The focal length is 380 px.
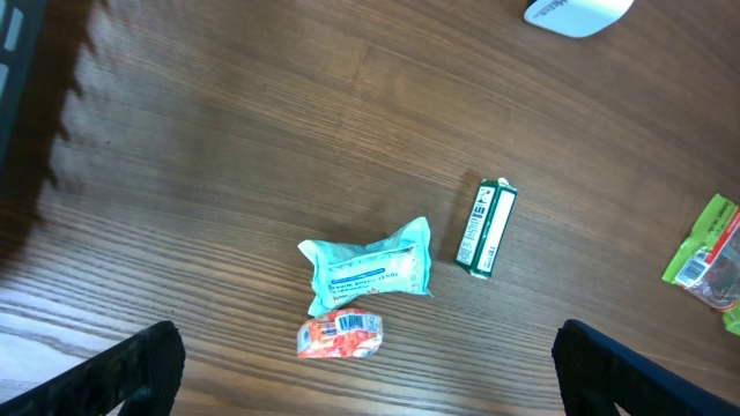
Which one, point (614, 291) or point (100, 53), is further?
point (614, 291)

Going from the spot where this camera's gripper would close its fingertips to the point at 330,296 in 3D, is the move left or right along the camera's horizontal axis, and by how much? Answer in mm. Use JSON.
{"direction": "left", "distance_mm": 36}

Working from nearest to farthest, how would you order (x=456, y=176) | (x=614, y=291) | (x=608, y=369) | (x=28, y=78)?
1. (x=608, y=369)
2. (x=28, y=78)
3. (x=456, y=176)
4. (x=614, y=291)

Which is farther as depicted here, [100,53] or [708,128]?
[708,128]

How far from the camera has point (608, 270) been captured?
0.469 meters

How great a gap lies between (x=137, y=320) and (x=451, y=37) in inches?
15.60

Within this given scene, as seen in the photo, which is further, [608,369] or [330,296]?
[330,296]

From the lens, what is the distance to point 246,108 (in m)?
0.331

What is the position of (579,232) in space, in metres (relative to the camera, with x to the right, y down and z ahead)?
(0.250, 0.029, 0.449)

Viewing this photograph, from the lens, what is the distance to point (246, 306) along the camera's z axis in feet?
1.147

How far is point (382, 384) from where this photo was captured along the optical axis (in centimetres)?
39.7

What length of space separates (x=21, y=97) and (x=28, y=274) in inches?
5.48

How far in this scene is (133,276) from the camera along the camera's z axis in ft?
1.052

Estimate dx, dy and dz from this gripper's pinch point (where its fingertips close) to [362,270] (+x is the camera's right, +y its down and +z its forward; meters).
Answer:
(-0.007, 0.021, 0.236)

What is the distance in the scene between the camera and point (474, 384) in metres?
0.430

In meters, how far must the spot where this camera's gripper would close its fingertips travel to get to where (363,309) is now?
0.294

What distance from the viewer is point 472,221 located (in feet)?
1.293

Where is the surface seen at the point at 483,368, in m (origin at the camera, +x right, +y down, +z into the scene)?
(0.129, 0.184, 0.432)

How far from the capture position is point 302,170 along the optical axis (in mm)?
350

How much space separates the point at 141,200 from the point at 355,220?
0.188m

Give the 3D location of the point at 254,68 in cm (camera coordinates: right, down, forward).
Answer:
(-10.3, -12.3, 32.9)

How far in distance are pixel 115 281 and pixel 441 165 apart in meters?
0.317

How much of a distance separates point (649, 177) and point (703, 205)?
0.358 ft

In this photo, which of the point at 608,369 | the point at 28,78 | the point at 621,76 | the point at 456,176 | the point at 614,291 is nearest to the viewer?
the point at 608,369

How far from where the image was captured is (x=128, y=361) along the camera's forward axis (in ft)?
0.246

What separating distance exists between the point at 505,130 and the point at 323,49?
209 millimetres

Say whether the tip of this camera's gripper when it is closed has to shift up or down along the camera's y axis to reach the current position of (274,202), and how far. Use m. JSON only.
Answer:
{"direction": "up", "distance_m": 0.039}
